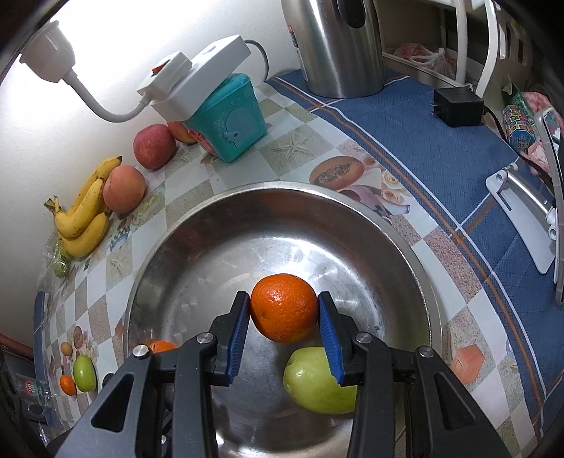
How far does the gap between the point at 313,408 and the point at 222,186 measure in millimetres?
217

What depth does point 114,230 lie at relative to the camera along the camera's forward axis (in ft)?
0.89

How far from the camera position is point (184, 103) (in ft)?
0.48

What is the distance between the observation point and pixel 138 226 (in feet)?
0.80

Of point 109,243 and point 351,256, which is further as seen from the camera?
point 109,243

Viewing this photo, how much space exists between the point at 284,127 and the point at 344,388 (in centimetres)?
26.4

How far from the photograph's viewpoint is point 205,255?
182mm

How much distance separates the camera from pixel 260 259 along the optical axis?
0.17 m

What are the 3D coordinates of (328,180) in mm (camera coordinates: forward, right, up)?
(185, 42, 56)

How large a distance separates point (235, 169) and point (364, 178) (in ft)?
0.45

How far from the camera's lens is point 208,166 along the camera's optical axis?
248 millimetres

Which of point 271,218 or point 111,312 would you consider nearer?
point 271,218

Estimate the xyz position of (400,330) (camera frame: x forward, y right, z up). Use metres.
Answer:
(0.108, 0.072, -0.053)

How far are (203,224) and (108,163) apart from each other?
0.26 meters

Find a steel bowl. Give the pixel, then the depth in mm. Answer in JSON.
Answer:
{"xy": [403, 246], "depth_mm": 110}

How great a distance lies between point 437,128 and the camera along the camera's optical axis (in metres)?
0.18

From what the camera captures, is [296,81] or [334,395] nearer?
[334,395]

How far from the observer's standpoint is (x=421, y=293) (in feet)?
0.32

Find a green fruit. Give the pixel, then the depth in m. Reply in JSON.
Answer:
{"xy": [317, 382], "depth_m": 0.091}
